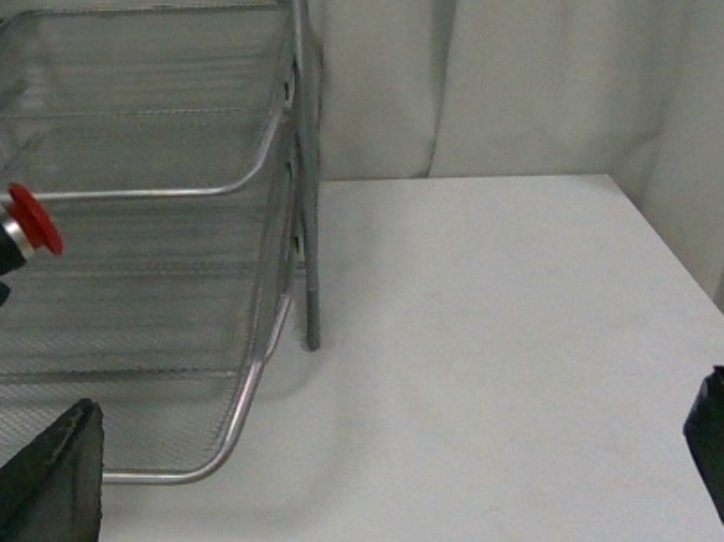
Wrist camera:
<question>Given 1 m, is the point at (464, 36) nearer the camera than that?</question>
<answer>yes</answer>
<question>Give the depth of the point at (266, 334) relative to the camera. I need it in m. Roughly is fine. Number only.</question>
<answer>0.37</answer>
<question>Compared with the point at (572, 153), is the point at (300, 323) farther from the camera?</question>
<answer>no</answer>
